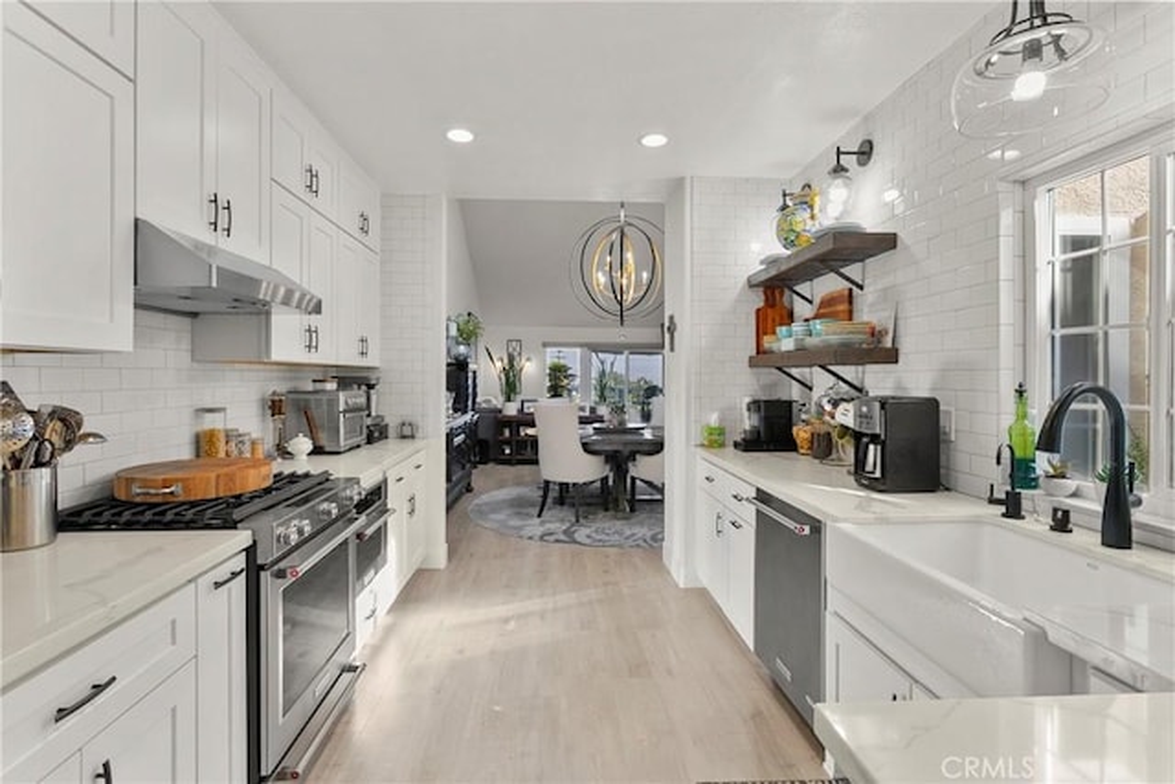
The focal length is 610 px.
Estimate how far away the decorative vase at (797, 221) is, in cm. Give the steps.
Endpoints: (802, 185), (793, 250)
Real size ≈ 33.8 cm
Size in pixels = sqrt((802 - 793)^2 + (250 - 185)^2) = 66 px
Depth = focal length * real size / size in pixels = 610 * 33.8 / 66 = 312.4 cm
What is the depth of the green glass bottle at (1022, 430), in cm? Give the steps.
Endpoints: (1019, 383), (1026, 490)
Real size ≈ 33.2 cm
Size in pixels = sqrt((1026 - 1019)^2 + (490 - 383)^2) = 107 px
Depth = focal length * real size / size in pixels = 610 * 33.2 / 107 = 189.3 cm
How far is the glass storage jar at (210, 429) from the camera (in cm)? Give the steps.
Endpoints: (210, 406), (210, 458)
Real size ≈ 20.4 cm
Size in pixels = 458 - 406 = 52 px
Depth = focal length * real size / size in pixels = 610 * 20.4 / 52 = 239.3 cm
